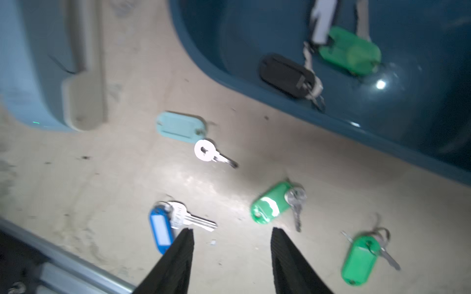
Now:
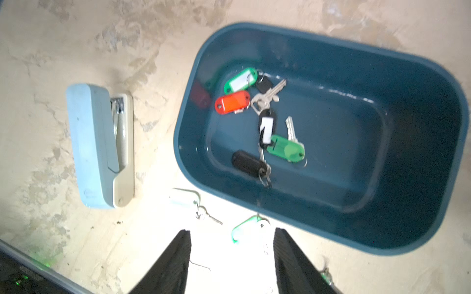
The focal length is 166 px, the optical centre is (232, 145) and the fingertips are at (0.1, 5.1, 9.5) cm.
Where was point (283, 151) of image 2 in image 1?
[346, 55]
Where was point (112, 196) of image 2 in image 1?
[64, 109]
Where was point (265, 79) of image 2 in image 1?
out of view
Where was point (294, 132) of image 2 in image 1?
[368, 24]
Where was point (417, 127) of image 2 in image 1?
out of view
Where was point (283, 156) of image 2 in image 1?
[344, 64]
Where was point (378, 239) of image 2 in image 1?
out of view
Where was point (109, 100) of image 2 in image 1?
out of view
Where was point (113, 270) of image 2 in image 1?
[83, 220]
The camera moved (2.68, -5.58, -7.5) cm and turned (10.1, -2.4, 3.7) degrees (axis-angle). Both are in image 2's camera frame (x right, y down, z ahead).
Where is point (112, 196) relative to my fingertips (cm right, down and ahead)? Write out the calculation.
In image 1: (64, 109)
Lens distortion: small, but non-square pixels can throw off triangulation
Estimated depth ~ 21.0 cm
Right of the camera ~ -15.2 cm
Down from the camera ~ 6.1 cm
Offset = (right, down, depth) - fingertips = (-15.2, 6.1, 21.0) - (0.1, 5.1, 9.5) = (-15.3, 1.0, 11.5) cm
Would the fingertips close on that exact spot? no
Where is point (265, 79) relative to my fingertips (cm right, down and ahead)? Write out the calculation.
In image 1: out of view, so can't triangulate
Estimated depth ~ 22.3 cm
Right of the camera ~ 4.4 cm
Down from the camera ~ -8.4 cm
Offset = (right, down, depth) - fingertips = (4.4, -8.4, 22.3) - (0.1, 5.1, 9.5) = (4.3, -13.5, 12.8) cm
Would the fingertips close on that exact spot? no
